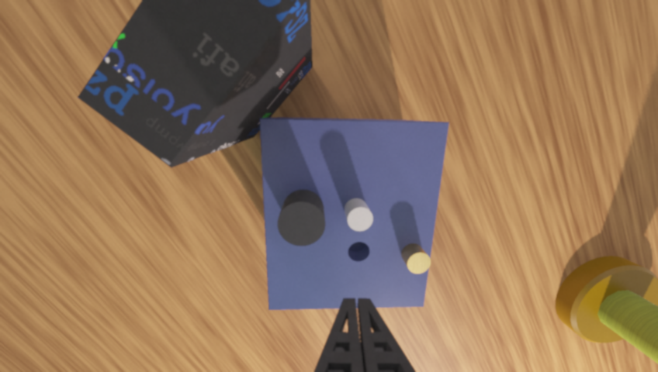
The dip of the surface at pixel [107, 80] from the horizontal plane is 0°.
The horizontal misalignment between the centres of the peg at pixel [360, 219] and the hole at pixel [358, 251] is 3 cm.
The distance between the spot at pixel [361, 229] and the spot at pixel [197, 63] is 10 cm.
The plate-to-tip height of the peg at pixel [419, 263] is 1 cm.
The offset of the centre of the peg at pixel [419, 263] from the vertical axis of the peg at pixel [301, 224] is 7 cm.
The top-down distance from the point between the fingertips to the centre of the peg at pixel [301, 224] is 3 cm.
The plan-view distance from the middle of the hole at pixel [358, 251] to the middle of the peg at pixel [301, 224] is 4 cm.
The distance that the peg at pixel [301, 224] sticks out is 2 cm.
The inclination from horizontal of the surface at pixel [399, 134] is 0°.
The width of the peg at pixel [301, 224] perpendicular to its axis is 2 cm.
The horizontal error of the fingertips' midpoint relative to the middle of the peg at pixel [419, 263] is 5 cm.
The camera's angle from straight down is 16°.
